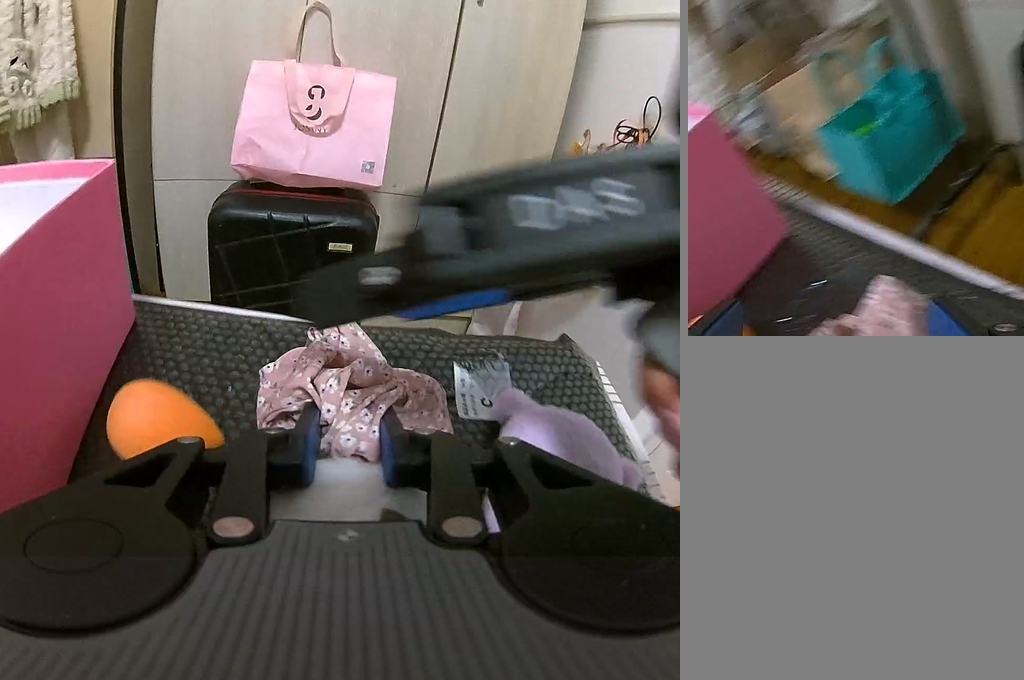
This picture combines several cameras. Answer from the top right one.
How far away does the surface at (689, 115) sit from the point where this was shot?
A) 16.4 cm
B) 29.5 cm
B

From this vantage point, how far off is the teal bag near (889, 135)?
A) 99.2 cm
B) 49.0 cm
A

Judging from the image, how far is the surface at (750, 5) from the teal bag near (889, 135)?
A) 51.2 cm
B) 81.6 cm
B

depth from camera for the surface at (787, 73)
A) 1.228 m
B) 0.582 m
A

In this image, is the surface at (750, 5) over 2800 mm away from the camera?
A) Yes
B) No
B

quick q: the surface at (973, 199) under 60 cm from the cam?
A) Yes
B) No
B

